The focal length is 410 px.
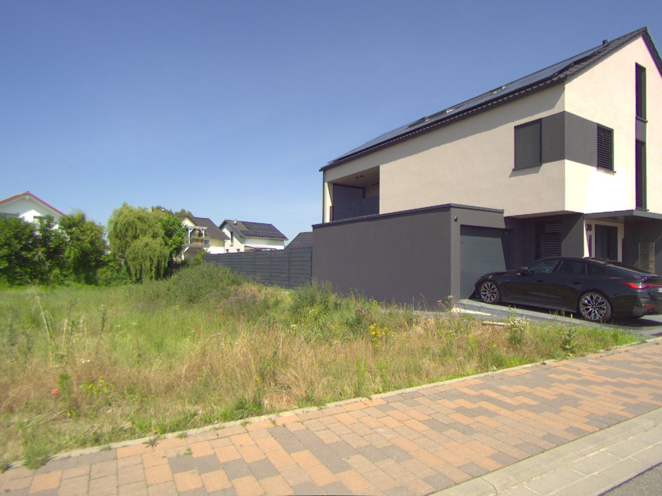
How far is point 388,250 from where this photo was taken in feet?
47.1

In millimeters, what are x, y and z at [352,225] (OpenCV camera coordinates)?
(857, -875, 16153)

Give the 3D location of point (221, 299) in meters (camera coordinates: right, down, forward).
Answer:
(-5.00, 2.28, 18.53)

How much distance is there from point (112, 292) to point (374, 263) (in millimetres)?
19701

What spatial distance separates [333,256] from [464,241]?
6.26 metres

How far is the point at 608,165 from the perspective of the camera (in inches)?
527

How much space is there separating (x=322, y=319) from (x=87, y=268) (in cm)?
2915

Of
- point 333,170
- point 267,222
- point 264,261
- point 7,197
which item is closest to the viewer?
point 333,170

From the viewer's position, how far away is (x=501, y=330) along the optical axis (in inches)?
309

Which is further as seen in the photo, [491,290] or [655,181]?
[655,181]

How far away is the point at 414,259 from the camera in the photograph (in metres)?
13.2

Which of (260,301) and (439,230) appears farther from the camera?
(260,301)

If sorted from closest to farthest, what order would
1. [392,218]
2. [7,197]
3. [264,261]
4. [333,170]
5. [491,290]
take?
[491,290] < [392,218] < [333,170] < [264,261] < [7,197]

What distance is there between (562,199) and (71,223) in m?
35.3

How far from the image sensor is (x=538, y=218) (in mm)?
13559

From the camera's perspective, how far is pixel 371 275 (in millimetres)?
15064

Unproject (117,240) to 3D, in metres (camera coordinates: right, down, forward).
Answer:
(-18.28, -0.58, 34.86)

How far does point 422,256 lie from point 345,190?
38.0 feet

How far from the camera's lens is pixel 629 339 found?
7.16 meters

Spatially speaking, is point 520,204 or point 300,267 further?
point 300,267

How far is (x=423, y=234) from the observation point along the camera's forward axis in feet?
42.3

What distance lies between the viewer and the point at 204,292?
21737 millimetres

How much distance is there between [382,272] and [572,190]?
6391mm
